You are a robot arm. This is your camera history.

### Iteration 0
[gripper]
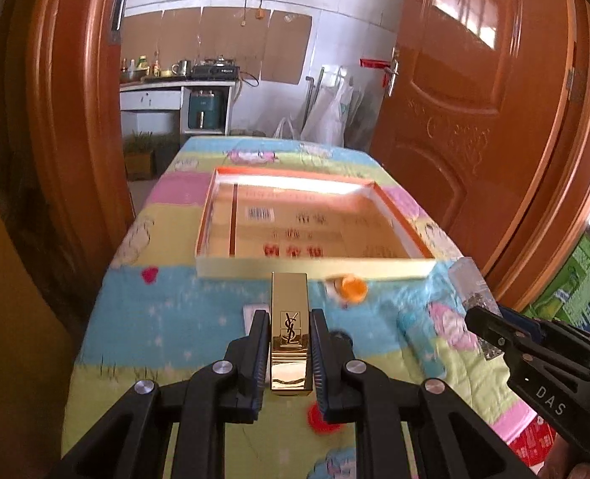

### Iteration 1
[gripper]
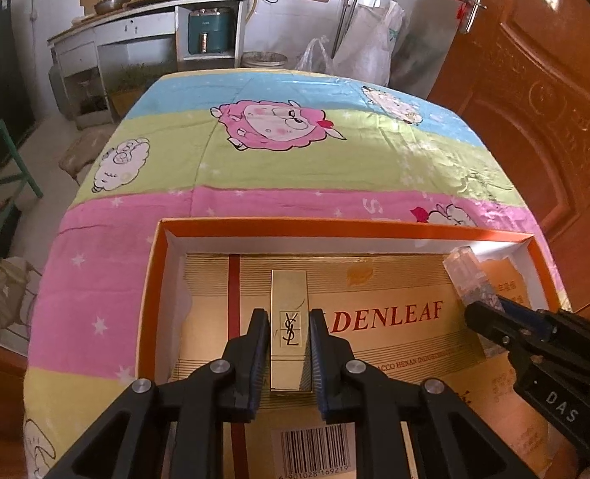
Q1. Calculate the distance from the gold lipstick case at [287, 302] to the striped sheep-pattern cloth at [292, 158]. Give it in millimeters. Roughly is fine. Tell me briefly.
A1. Straight line: 133mm.

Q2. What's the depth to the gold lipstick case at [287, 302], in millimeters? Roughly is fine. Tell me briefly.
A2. Depth: 117mm.

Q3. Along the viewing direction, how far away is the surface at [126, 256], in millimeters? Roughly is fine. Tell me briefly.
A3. Maybe 135mm.

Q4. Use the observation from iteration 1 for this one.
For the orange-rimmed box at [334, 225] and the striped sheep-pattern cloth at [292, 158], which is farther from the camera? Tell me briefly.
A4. The striped sheep-pattern cloth, by depth.

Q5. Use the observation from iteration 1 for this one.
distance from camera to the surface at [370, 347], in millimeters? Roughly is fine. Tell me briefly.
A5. 125mm or so.

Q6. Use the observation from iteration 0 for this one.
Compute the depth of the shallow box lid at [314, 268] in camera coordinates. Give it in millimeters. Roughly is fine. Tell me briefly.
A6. Looks like 278mm.

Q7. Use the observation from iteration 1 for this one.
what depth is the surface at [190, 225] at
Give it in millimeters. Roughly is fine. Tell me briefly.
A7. 121mm, roughly.

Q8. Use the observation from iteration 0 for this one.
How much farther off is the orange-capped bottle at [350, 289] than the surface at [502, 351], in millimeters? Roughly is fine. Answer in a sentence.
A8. The orange-capped bottle at [350, 289] is 155mm farther back.

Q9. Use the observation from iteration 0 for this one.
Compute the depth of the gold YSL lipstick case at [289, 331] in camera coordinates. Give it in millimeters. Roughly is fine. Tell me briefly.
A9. About 108mm.

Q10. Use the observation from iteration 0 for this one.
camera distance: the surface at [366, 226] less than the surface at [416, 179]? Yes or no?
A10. Yes.

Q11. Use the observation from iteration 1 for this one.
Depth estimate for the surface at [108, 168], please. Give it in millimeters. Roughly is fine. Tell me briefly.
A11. 176mm.

